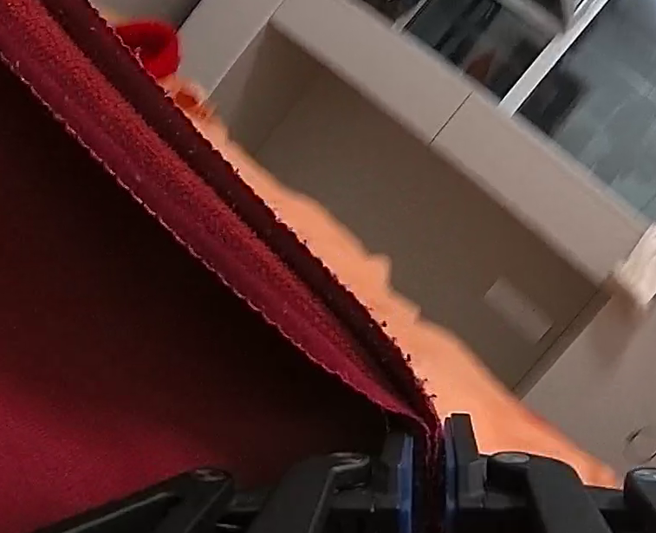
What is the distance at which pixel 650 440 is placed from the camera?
1534 millimetres

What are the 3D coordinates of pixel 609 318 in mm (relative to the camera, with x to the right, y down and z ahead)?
(745, 138, 1588)

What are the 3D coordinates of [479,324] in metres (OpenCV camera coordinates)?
(0.529, 0.204, 2.200)

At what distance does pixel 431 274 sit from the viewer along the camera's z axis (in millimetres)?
2259

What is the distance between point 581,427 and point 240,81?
1.51m

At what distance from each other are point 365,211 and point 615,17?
1310 mm

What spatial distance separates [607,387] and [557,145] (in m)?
1.16

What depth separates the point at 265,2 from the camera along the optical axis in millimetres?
1938

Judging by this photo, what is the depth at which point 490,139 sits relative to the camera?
171.0 centimetres

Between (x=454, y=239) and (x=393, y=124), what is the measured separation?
1.562 feet

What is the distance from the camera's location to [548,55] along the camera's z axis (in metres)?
2.26

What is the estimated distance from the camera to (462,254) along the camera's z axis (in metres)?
2.22

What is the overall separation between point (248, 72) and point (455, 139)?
0.76 metres

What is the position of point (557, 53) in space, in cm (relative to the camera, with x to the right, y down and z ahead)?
(85.7, -82.9, 225.5)

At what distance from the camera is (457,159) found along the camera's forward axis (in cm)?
174.3

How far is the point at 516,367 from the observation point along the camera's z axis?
2146 millimetres

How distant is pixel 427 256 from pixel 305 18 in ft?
3.06

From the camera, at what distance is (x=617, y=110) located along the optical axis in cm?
232.4
